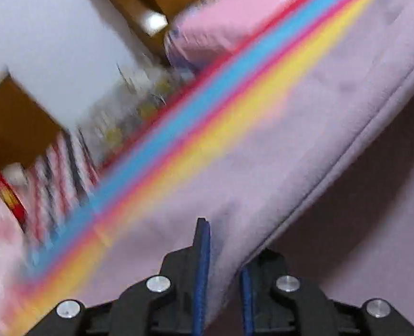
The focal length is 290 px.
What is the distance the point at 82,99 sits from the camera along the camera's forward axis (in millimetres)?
1417

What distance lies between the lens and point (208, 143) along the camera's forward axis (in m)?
0.363

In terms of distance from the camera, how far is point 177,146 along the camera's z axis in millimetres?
399

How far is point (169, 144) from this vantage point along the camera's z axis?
1.358 ft

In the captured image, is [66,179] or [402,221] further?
[66,179]

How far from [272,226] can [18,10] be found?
1.569 metres

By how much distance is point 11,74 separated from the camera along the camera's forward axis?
1174mm

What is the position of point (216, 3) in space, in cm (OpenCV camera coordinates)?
(3.4, -71.7, 115.1)

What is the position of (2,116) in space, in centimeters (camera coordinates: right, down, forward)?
(-101.7, -24.3, 119.0)

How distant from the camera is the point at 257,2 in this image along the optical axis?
909 millimetres

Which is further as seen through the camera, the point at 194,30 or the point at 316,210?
the point at 194,30

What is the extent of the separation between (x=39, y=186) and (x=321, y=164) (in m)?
1.368

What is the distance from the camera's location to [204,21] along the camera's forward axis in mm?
1058

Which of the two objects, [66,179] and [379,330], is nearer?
[379,330]

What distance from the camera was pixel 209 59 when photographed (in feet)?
3.375

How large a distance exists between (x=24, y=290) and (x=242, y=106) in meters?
0.467

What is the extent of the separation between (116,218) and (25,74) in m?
1.265
